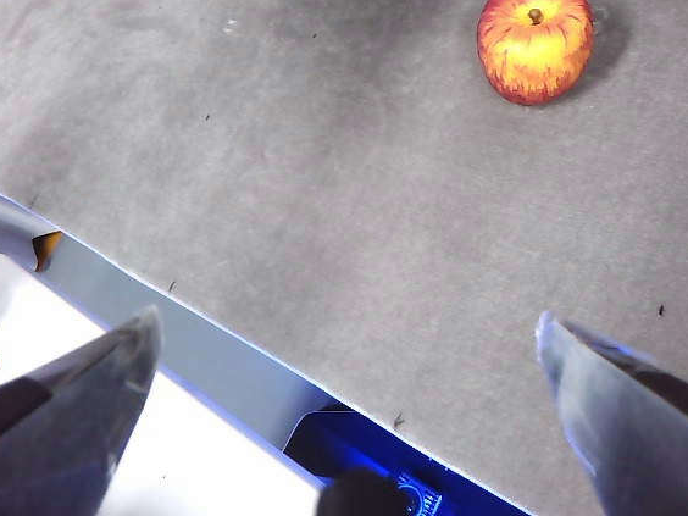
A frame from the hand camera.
horizontal and vertical end effector correction for the apple - right by 10.7 centimeters and up by 5.5 centimeters
forward gap from the gripper tips along the approach axis to the apple - 22.5 centimeters
